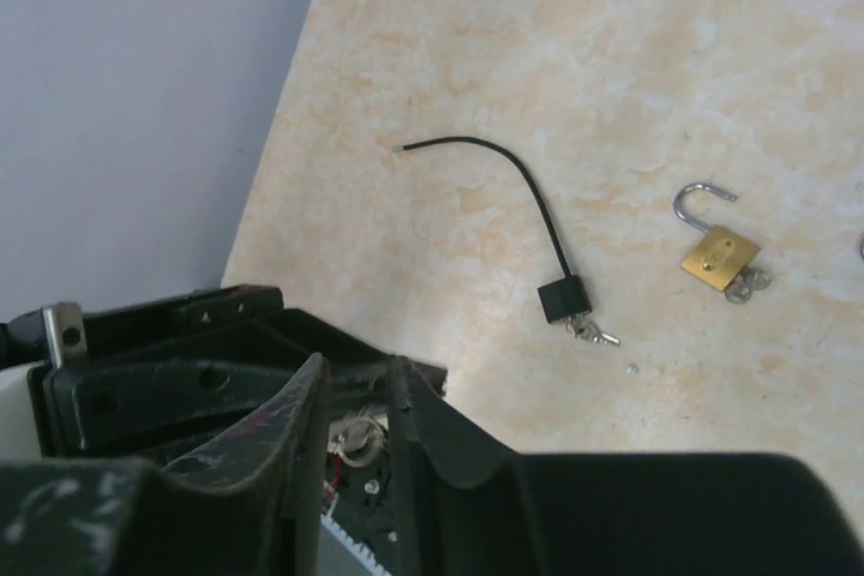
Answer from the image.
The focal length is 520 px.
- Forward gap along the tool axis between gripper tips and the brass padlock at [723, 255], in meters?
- 0.163 meters
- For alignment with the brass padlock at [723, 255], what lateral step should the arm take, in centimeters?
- 24.0 centimeters right
